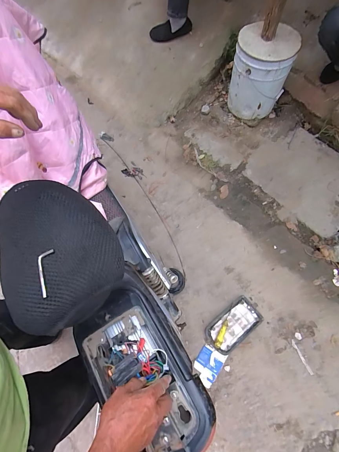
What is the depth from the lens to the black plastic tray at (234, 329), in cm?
111.5
